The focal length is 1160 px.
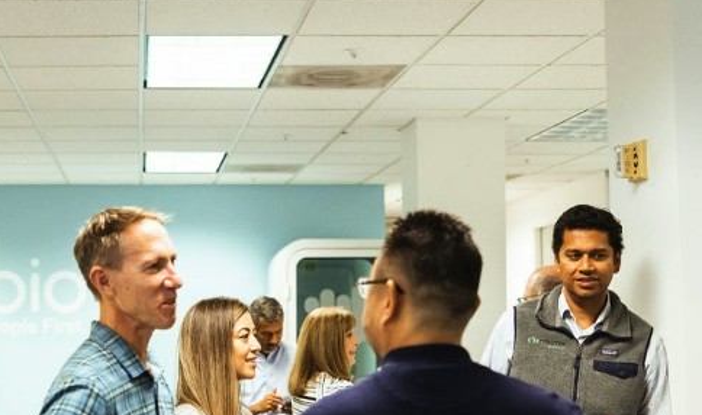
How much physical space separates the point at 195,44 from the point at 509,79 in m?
1.72

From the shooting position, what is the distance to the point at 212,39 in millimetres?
4831

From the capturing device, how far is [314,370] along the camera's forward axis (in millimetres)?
3938

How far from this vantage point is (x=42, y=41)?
469 centimetres

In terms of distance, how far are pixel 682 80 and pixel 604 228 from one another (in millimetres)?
545

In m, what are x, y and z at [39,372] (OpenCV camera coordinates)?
(-2.62, 1.40, 9.52)

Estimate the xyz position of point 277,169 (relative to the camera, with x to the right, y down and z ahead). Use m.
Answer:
(-0.57, -0.30, 8.93)

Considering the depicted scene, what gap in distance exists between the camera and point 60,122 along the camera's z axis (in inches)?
262

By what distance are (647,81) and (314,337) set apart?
132 cm

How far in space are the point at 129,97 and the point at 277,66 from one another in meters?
1.04

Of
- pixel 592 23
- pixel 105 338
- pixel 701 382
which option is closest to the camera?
pixel 105 338

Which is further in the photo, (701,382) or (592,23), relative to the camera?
(592,23)

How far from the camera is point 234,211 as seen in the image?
32.6 ft

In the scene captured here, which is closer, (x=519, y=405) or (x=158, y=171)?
(x=519, y=405)

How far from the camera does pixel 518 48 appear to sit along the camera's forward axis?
519 cm

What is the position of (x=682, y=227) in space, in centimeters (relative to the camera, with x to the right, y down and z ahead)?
(91, 5, 340)

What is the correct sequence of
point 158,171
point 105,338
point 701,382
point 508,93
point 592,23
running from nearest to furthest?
point 105,338, point 701,382, point 592,23, point 508,93, point 158,171

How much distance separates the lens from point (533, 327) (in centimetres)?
321

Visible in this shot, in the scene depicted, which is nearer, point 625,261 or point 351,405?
point 351,405

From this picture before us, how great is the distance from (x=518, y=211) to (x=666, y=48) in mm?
8746

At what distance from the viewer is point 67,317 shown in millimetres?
9619

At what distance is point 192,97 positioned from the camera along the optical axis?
6.03m

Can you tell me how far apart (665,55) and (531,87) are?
8.50 feet
